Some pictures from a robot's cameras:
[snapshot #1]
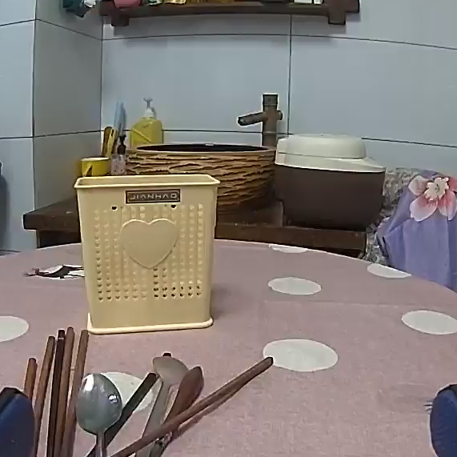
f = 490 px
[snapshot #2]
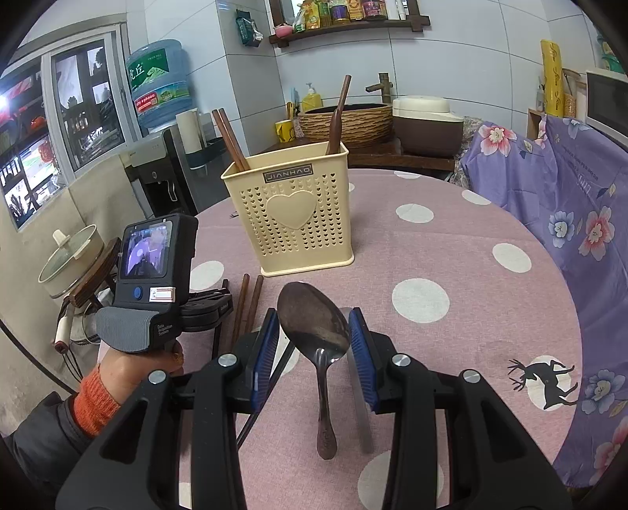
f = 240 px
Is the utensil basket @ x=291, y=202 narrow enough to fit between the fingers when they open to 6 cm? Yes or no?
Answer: no
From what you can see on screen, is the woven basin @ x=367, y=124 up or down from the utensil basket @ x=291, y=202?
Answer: up
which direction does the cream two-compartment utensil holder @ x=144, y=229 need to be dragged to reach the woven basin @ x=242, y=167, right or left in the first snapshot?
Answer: right
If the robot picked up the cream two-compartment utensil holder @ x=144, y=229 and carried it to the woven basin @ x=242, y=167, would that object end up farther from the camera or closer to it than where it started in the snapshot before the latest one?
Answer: farther
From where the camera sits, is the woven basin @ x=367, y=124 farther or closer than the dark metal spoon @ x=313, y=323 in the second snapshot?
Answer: farther
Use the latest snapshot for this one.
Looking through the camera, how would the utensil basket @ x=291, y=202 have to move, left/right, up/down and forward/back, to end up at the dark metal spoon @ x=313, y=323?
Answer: right 2.5 cm; down 9.2 cm; back 15.2 cm
